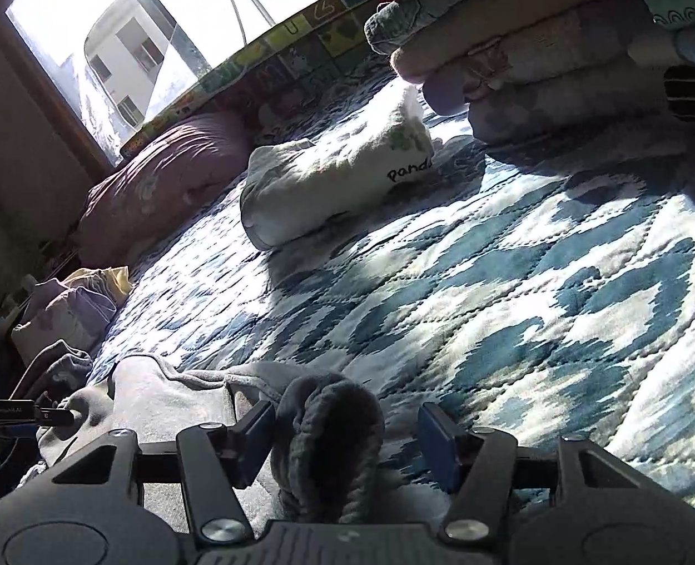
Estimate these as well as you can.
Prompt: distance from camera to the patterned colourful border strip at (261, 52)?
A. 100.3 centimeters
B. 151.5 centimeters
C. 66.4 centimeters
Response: B.

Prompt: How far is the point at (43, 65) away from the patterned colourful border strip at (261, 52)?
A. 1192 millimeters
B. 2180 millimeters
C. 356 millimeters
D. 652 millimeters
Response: A.

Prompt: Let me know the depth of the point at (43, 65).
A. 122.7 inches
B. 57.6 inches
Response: B.

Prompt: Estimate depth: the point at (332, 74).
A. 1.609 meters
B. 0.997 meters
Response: A.

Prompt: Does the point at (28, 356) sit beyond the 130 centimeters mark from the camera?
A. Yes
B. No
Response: B.

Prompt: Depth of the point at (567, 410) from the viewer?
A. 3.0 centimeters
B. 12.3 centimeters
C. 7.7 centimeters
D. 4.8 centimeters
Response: B.

